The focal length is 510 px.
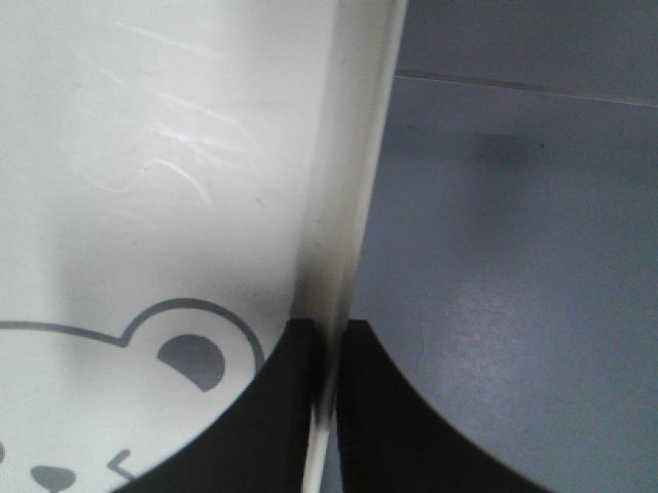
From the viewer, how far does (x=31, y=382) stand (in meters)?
0.129

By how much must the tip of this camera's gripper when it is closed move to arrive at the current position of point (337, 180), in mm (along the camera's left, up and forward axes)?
(-2, 42, 1)

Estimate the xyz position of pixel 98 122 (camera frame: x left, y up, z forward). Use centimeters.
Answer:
(5.2, 2.4, 11.3)

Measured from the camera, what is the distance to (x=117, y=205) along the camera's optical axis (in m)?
0.118

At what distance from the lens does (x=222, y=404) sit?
101 millimetres

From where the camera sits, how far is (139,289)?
0.100m

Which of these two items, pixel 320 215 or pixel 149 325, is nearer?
pixel 149 325

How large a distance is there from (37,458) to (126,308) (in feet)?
0.231

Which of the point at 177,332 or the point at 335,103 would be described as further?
the point at 335,103

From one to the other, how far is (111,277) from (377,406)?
0.075m

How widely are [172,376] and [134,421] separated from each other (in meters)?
0.014

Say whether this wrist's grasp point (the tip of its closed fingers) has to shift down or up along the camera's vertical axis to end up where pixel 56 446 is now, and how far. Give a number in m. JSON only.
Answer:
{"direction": "down", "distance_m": 0.028}

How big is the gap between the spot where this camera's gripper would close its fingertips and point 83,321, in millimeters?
62

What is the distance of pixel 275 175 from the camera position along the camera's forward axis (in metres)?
0.120

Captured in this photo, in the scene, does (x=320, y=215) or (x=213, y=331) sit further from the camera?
(x=320, y=215)

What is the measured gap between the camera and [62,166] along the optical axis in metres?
0.115

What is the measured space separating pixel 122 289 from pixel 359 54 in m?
0.073

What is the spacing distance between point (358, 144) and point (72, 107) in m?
0.064

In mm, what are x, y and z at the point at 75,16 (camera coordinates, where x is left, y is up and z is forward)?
(57, 47, 114)

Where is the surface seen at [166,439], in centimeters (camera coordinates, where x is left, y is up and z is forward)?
(3.4, -4.3, 10.5)

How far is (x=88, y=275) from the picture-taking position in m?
0.123

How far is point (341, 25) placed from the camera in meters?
0.117

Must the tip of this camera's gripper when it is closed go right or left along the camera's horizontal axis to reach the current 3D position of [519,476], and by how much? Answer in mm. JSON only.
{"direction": "right", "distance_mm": 23}

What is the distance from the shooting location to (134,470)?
0.119 m
